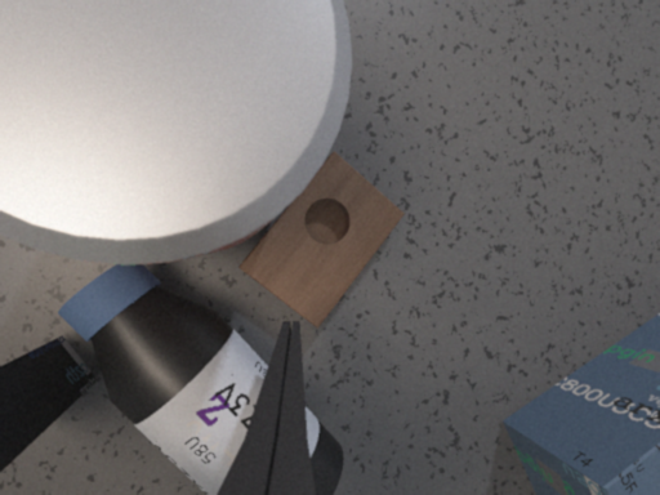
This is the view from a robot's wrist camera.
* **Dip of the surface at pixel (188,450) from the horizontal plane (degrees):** 27
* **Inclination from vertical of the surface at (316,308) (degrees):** 90
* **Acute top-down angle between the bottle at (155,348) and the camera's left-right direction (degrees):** 49
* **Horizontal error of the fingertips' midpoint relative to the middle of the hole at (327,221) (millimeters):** 43
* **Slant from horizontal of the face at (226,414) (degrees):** 16
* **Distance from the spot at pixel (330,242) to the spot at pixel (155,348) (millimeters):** 84
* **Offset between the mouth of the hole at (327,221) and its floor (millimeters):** 8
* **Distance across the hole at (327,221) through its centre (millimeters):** 20
